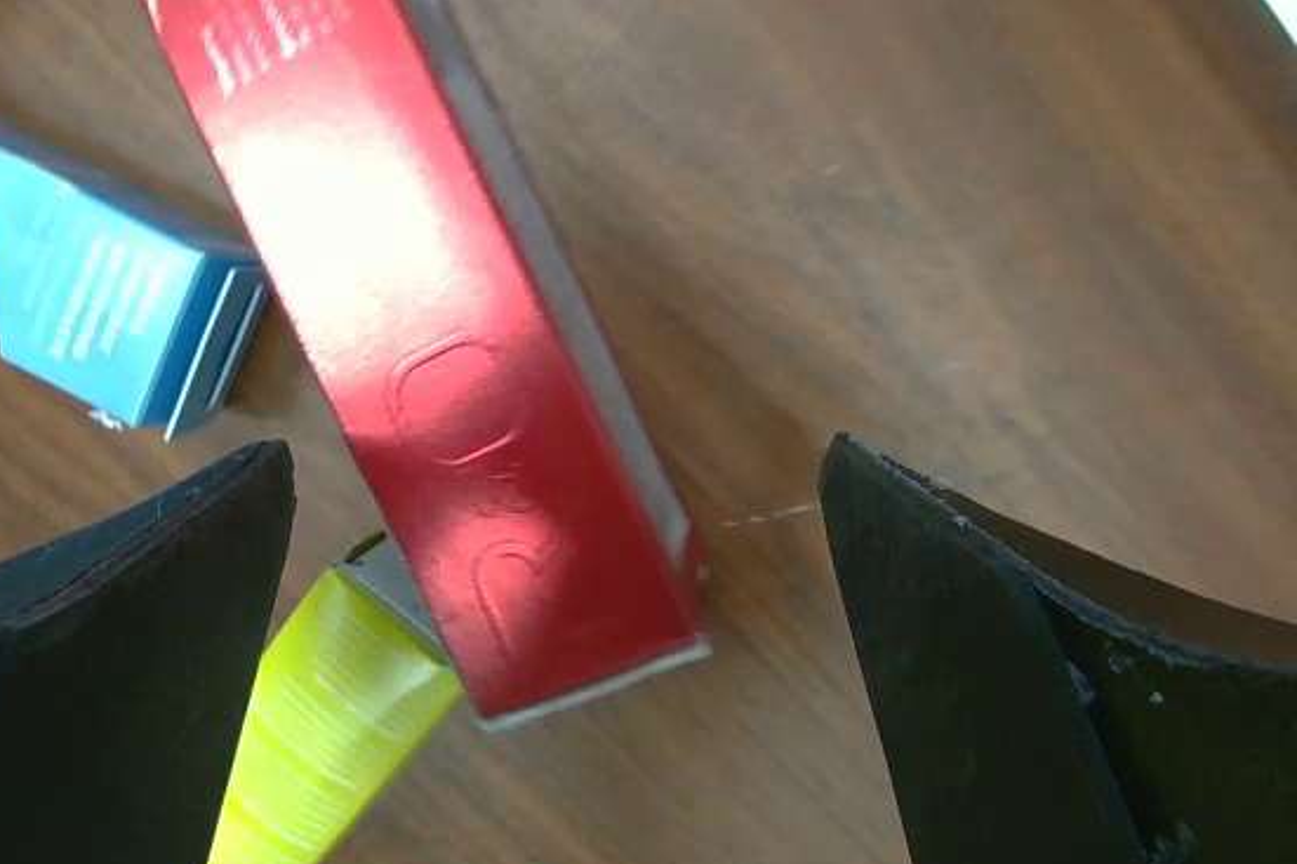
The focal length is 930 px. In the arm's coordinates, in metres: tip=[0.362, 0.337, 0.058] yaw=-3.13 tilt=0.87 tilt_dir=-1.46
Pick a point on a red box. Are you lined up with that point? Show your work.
Red box: pixel (356, 217)
Going straight down, the gripper lands at: (553, 460)
Error right in the image: about -0.031 m
Error up in the image: about 0.039 m
Image right, in the arm's axes = (cos(yaw), sin(yaw)) = (cos(-3.13), sin(-3.13)) = (-1.000, -0.012)
Image up, in the arm's axes = (-sin(yaw), cos(yaw)) = (0.012, -1.000)
Move = error right * image right + error up * image up = -0.031 * (-1.000, -0.012) + 0.039 * (0.012, -1.000) = (0.031, -0.039) m
New position = tip + move = (0.362, 0.337) + (0.031, -0.039) = (0.393, 0.298) m
Distance to move = sqrt(0.031^2 + (-0.039)^2) = 0.050 m
Lined up (within 0.02 m)? 0.050 >= 0.02, so no
